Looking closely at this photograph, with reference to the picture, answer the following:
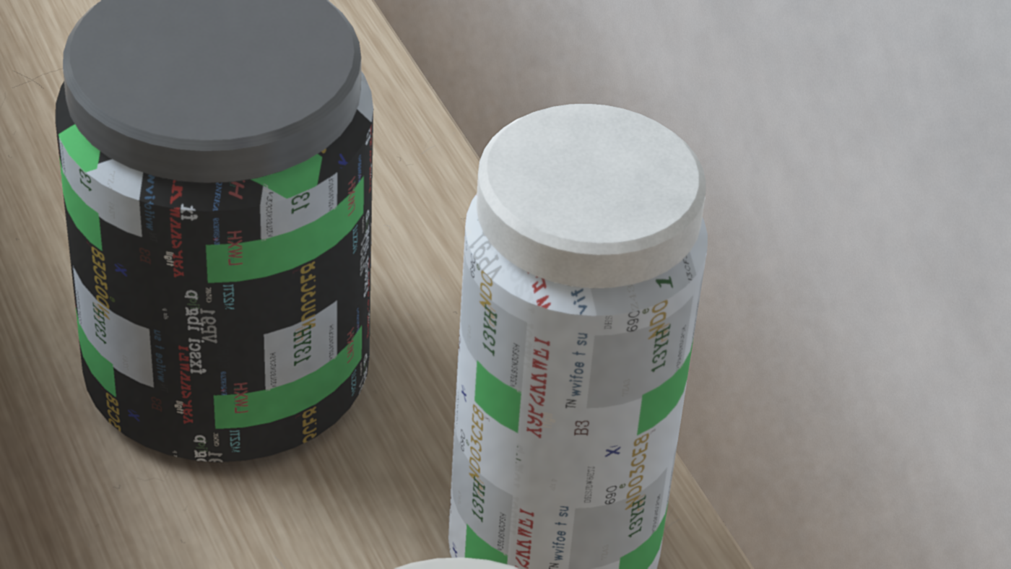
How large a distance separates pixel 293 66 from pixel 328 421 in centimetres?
12.0

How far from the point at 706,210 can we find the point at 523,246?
0.52 meters

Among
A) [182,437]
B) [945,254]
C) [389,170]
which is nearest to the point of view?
[182,437]

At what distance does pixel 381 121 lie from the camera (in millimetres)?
801

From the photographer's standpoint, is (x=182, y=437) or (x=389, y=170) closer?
(x=182, y=437)

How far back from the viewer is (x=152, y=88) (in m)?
0.61

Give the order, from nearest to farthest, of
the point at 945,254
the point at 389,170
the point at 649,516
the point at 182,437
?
the point at 649,516 → the point at 182,437 → the point at 389,170 → the point at 945,254

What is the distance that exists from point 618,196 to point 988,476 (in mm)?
379

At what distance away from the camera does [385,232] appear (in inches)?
29.91

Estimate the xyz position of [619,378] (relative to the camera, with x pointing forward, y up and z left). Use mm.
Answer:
(570, -23, -29)

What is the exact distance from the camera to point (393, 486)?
2.225 feet

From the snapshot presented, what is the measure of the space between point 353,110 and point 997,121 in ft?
0.95

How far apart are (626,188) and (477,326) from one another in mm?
54

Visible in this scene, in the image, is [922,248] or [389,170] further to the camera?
[922,248]

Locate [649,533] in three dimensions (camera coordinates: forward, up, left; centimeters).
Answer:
(62.7, -6.9, -4.0)

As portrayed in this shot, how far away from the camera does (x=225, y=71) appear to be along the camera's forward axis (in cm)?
61.6

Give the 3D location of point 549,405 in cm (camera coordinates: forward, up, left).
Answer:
(57.6, -3.1, -1.1)

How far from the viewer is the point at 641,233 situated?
545mm

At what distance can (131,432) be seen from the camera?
0.68 metres

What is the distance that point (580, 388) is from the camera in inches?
22.46

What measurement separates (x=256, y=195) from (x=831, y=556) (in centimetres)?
49.8

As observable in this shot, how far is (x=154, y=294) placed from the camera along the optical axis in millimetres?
629

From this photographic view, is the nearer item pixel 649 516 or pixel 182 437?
pixel 649 516
